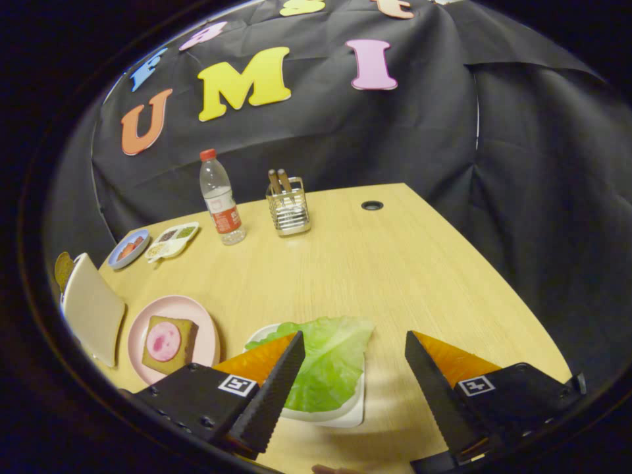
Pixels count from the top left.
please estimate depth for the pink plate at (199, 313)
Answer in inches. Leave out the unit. 10.2
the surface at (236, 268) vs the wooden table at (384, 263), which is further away surface at (236, 268)
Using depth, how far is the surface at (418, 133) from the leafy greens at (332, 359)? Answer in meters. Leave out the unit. 0.837
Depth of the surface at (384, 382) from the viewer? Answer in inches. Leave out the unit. 6.2
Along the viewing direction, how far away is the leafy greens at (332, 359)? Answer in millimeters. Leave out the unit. 179
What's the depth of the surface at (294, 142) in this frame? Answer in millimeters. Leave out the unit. 689
